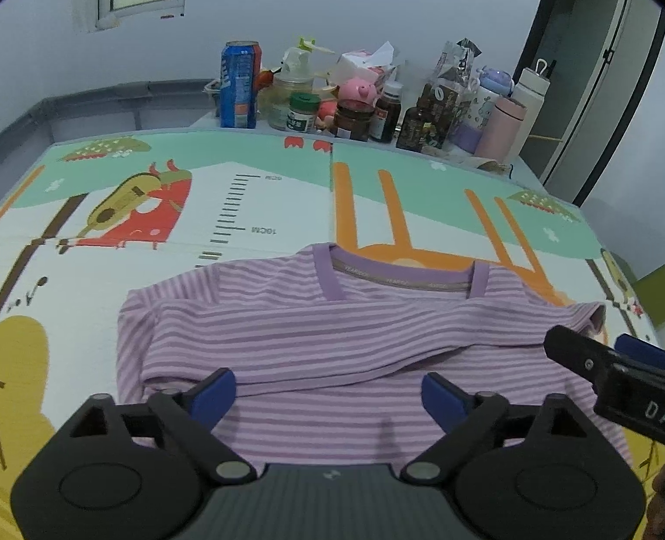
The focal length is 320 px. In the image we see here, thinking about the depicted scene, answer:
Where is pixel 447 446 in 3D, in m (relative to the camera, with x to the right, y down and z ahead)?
(0.026, 0.040, 0.062)

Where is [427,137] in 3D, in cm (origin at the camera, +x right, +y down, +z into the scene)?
(18.7, -26.5, 58.7)

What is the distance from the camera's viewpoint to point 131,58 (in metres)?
0.959

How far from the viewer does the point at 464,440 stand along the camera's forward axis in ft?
0.210

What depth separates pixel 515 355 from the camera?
0.816ft

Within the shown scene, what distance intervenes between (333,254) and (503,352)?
181 millimetres

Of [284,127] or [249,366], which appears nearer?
[249,366]

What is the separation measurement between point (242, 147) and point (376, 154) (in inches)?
8.48

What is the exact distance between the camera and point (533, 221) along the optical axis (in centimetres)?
48.6

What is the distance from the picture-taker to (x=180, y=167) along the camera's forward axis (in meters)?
0.415

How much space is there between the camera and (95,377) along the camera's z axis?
7.49 inches

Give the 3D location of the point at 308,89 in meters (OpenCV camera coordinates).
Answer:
(-0.042, -0.321, 0.512)

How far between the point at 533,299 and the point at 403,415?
21.5 cm

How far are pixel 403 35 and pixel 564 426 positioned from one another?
4.181ft

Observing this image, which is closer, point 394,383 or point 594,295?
point 394,383

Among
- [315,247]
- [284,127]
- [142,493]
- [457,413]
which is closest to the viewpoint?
[142,493]

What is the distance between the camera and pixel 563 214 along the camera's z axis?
54.4 cm

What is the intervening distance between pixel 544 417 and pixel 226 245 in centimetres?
31.1

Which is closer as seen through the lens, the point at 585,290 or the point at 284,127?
the point at 585,290

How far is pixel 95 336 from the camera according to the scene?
0.699 ft

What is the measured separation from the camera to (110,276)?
256 millimetres

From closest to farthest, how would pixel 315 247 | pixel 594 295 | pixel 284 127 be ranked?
pixel 315 247
pixel 594 295
pixel 284 127

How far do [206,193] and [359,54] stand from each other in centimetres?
46.4
